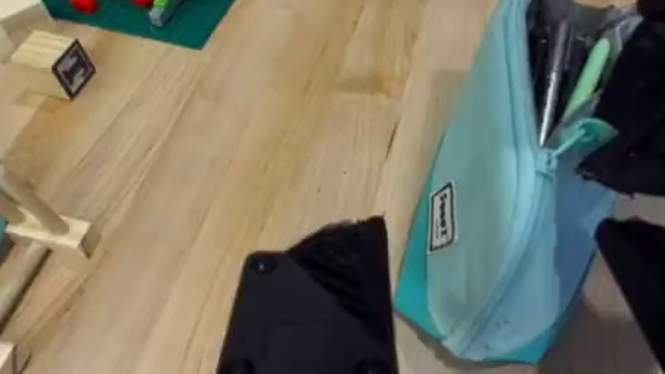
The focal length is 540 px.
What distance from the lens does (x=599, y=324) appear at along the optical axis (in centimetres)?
26.3

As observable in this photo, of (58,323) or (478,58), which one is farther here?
(58,323)

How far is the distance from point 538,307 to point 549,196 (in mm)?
54

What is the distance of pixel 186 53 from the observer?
385mm

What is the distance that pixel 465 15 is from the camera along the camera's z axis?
1.294ft

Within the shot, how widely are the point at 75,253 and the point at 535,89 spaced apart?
268mm

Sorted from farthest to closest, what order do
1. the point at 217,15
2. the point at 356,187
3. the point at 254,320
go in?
1. the point at 217,15
2. the point at 356,187
3. the point at 254,320

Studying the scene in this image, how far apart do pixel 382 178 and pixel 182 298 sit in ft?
0.424

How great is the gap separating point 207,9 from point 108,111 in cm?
10.9

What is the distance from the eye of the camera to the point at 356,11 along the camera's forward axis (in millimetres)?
402

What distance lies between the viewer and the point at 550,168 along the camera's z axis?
200 mm

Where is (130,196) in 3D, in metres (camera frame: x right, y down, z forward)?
(-0.117, 0.006, 0.321)

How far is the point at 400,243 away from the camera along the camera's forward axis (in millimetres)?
293

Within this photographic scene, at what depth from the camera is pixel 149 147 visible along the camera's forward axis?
0.341 meters

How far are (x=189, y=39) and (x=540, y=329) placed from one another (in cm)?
30.1

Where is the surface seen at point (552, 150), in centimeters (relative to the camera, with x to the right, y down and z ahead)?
(8.5, -1.4, 20.3)

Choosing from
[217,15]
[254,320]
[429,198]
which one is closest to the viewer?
[254,320]

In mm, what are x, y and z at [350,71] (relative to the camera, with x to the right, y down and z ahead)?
(13, -79, 368)

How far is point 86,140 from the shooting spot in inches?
13.63

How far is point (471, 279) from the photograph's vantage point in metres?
0.220

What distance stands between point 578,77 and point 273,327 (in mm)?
254

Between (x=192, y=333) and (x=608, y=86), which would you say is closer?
(x=608, y=86)

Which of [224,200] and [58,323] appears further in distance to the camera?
[224,200]
